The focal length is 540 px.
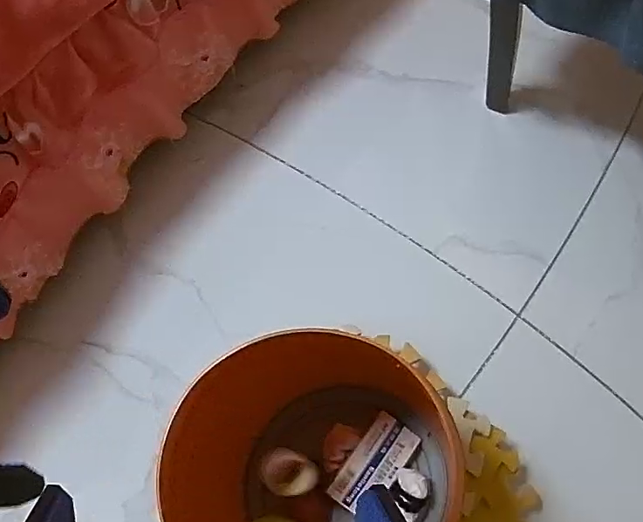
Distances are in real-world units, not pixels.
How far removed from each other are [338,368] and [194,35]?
21.86 inches

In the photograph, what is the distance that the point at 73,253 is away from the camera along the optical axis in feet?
2.82

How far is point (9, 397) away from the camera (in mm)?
772

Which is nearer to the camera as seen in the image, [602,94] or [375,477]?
[375,477]

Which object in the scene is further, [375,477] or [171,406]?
[171,406]

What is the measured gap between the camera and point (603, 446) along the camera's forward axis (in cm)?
60.2

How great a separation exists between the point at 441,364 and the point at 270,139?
0.45 meters

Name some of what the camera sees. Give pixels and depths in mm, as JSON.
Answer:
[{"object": "tape roll", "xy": [287, 470], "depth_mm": 550}, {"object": "yellow mat", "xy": [497, 484], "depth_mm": 574}, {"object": "pink-covered bed", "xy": [34, 14], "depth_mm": 510}]

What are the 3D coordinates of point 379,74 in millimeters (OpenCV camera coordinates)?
(112, -326, 902)

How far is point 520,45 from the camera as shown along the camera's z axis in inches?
34.82

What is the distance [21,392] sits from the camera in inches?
30.43

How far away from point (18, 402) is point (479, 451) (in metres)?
0.71

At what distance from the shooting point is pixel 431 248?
0.76m

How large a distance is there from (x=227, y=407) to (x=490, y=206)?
510 mm

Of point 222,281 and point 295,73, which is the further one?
point 295,73

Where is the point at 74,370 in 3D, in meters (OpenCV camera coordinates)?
(-0.386, 0.167, 0.771)

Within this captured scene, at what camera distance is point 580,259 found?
27.99 inches

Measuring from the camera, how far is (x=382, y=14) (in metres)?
0.97
